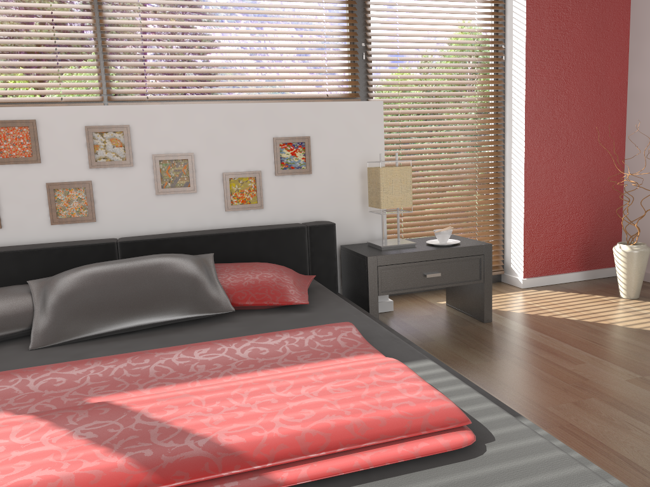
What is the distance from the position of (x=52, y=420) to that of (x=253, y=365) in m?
0.54

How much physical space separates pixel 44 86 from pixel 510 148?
2767 mm

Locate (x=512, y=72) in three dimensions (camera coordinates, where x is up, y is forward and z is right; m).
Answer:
(1.09, 3.59, 1.20)

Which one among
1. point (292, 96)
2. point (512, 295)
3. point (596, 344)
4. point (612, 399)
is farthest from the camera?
point (512, 295)

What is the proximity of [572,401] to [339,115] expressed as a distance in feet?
5.96

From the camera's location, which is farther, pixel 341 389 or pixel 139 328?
pixel 139 328

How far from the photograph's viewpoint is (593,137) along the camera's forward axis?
12.1 ft

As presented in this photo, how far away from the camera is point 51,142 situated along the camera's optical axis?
104 inches

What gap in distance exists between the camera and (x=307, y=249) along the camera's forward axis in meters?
2.90

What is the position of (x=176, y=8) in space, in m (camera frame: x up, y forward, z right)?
(1.25, 2.99, -0.79)

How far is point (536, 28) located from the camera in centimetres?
346

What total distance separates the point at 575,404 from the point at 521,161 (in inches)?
77.1

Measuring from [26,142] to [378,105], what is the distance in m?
1.77

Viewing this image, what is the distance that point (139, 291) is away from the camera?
6.86 feet

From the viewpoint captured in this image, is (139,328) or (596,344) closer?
(139,328)

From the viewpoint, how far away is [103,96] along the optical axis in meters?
2.95

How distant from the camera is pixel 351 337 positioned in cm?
179

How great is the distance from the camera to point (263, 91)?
3.17 meters

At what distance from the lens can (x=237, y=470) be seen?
1.06 metres

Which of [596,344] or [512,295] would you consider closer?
[596,344]

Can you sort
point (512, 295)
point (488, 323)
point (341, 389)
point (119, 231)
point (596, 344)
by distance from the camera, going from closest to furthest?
point (341, 389) < point (596, 344) < point (119, 231) < point (488, 323) < point (512, 295)

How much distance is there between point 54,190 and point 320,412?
6.61 ft

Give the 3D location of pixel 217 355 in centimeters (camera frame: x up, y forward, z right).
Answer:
(-33, 168, -32)
